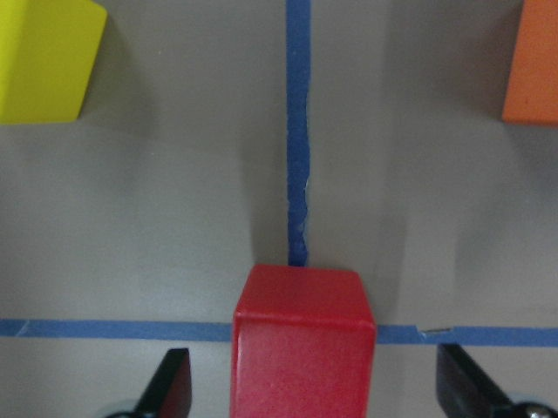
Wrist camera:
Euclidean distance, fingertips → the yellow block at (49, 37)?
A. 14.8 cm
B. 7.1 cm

A

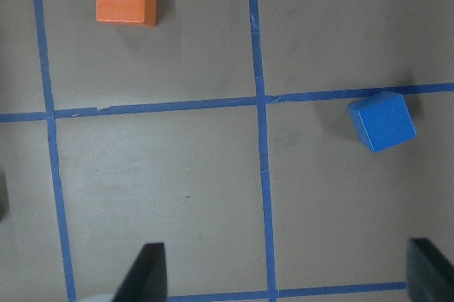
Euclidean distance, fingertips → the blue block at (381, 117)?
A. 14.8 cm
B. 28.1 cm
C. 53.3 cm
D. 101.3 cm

B

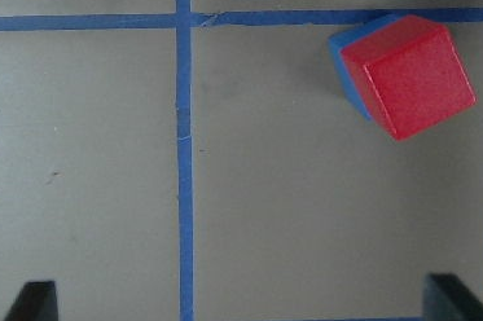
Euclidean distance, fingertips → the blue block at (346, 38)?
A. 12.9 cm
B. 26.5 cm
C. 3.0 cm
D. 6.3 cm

B

